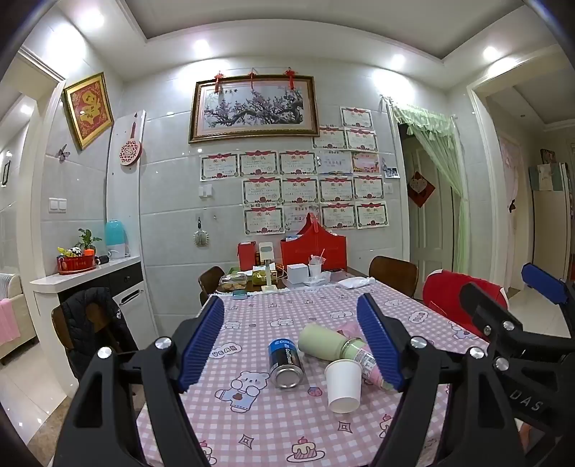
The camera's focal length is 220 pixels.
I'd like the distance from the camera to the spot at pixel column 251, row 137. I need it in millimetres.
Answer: 1475 mm
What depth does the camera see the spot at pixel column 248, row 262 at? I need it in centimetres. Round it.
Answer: 137 cm
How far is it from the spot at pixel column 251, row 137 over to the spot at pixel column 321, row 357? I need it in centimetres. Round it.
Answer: 148 cm
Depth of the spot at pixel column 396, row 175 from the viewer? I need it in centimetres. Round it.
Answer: 164 cm
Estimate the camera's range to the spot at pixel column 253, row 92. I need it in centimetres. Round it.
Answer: 143 cm
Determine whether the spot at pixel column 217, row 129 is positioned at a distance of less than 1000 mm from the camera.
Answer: nope
